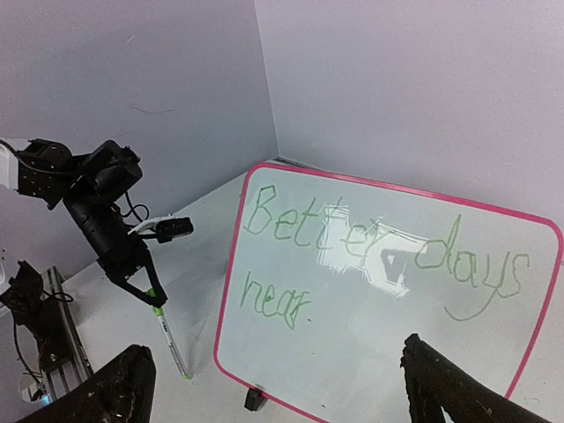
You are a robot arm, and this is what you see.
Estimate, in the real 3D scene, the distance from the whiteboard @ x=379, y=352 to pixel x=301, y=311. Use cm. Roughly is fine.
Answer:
I get 9 centimeters.
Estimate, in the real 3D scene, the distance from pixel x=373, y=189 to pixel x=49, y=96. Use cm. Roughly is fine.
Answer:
I get 64 centimeters.
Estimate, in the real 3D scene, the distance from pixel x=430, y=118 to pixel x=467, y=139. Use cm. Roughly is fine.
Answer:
I get 9 centimeters.
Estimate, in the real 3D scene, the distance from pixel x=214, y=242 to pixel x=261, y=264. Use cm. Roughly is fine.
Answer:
I get 33 centimeters.
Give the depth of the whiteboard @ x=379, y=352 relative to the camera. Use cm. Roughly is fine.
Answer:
Approximately 27 centimeters.
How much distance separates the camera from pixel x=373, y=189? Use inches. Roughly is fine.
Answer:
I'd say 11 inches.
